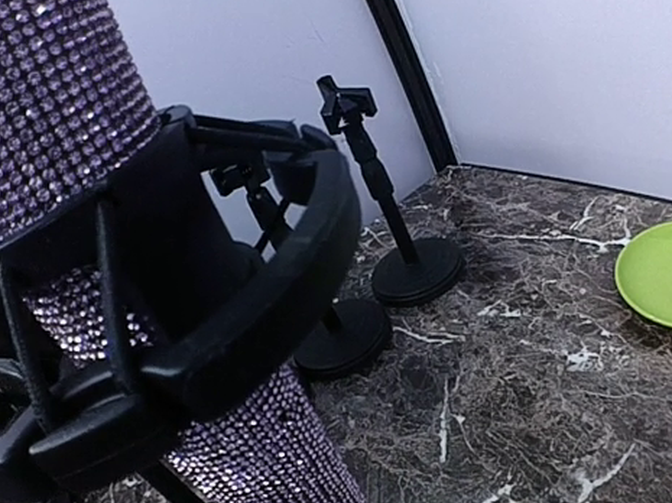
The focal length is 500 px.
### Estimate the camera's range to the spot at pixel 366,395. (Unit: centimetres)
Close to 44.1 cm.

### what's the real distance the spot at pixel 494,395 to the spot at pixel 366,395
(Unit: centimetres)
They're about 12.1 cm apart.

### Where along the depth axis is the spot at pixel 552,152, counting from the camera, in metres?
0.622 m.

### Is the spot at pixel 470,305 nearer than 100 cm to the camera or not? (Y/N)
Y

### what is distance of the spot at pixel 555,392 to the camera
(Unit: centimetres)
The spot at pixel 555,392 sits about 35.1 cm away.

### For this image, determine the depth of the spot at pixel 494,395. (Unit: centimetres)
37.7 cm.

